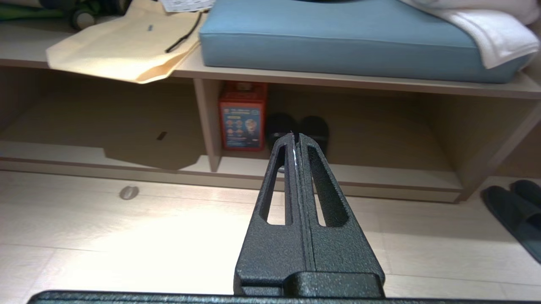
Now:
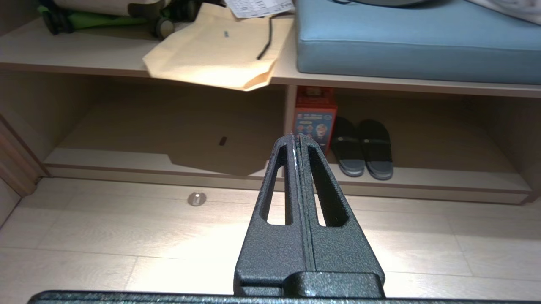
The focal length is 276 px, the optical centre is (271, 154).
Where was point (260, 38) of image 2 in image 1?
[181, 32]
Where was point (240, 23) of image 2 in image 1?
[169, 18]
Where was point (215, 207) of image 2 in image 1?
[146, 201]
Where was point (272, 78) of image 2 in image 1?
[174, 71]
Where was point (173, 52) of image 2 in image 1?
[82, 45]
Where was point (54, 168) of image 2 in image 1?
out of view
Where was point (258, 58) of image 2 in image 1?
[166, 51]
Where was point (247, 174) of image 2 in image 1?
[178, 168]
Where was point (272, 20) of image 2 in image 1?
[202, 14]
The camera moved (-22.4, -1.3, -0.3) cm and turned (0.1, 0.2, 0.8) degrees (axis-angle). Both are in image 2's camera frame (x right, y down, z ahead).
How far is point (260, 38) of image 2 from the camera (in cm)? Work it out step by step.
Same point in image 1: (181, 32)
Lens distortion: small
Corrected for the turn = (181, 32) rotated by (-0.1, -0.2, -0.8) degrees = (178, 34)
Parallax in x = 178 - 260 = -82 px
Pixels from centre = 178 - 271 = -93 px
Depth = (focal length · move right - pixels from centre · move ahead) / parallax = (276 · (-22.4) - (-93) · (-0.3)) / (-82) = (-6182.4 - 27.9) / (-82) = -6210.3 / (-82) = 75.7 cm
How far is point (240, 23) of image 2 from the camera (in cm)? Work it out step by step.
Same point in image 1: (169, 18)
Lens distortion: small
Corrected for the turn = (169, 18) rotated by (-0.1, -0.2, -0.8) degrees = (166, 20)
Parallax in x = 166 - 240 = -74 px
Pixels from centre = 166 - 271 = -105 px
Depth = (focal length · move right - pixels from centre · move ahead) / parallax = (276 · (-22.4) - (-105) · (-0.3)) / (-74) = (-6182.4 - 31.5) / (-74) = -6213.9 / (-74) = 84.0 cm
